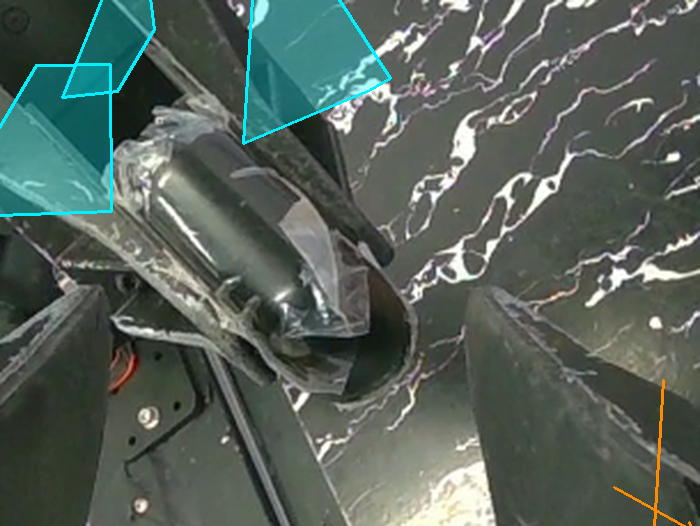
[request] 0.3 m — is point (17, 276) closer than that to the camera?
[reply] Nope
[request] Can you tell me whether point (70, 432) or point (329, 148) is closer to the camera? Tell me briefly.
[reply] Closer: point (70, 432)
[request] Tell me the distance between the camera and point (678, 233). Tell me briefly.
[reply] Around 0.472 m.
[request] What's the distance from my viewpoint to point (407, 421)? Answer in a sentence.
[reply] Point (407, 421) sits about 0.511 m away.
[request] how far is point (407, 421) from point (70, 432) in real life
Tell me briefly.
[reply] Around 0.402 m.
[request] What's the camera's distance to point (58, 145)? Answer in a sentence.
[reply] The camera is 0.183 m from point (58, 145).
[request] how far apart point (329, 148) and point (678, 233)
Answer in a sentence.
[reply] I'd say 0.302 m.
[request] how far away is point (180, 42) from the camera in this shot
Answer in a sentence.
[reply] It's about 0.186 m away.
